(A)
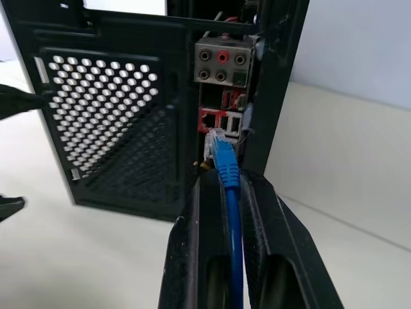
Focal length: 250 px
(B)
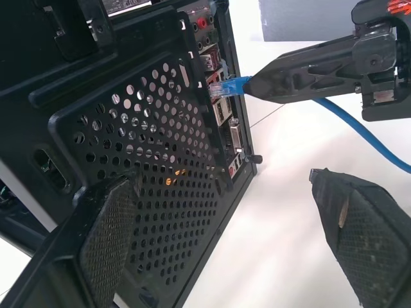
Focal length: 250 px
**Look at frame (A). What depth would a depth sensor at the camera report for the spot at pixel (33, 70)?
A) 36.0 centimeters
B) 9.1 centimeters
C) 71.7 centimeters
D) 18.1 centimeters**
D

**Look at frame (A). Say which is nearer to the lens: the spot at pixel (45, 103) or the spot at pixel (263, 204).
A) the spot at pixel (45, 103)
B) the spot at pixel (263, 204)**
B

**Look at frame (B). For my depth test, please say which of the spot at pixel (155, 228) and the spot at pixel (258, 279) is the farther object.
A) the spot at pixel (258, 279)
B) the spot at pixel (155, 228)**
A

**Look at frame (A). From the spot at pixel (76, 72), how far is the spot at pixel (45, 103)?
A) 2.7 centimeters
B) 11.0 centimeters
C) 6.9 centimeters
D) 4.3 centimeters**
D

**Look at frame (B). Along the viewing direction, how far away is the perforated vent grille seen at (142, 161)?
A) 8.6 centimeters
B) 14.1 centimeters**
B

